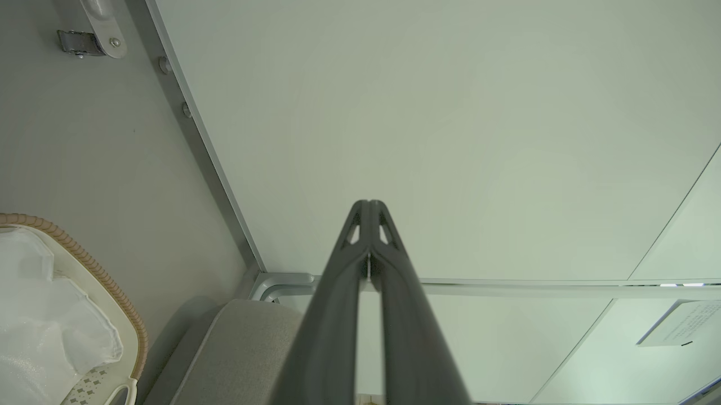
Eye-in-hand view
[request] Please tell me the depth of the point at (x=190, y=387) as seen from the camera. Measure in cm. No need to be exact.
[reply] 50 centimetres.
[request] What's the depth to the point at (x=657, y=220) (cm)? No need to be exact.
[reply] 65 centimetres.
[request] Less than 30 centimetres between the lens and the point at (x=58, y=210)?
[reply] Nope.
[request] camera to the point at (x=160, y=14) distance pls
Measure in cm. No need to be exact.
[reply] 49 centimetres.
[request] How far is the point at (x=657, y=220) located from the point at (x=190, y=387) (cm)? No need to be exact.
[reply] 111 centimetres.
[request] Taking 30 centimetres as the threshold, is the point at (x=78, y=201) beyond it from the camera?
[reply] Yep.
